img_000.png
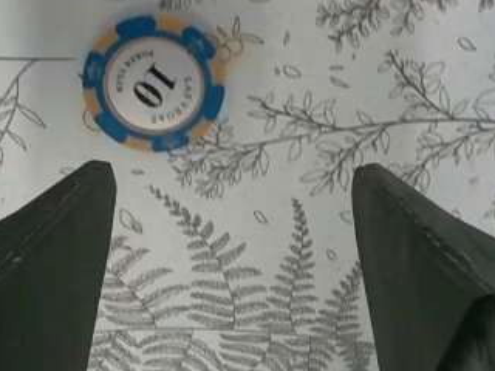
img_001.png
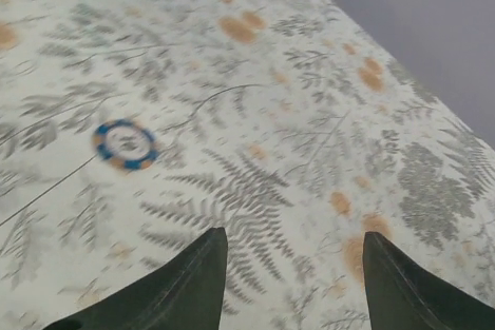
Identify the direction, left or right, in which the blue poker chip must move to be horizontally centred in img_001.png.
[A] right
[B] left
A
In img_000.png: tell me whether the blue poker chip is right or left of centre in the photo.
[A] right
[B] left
B
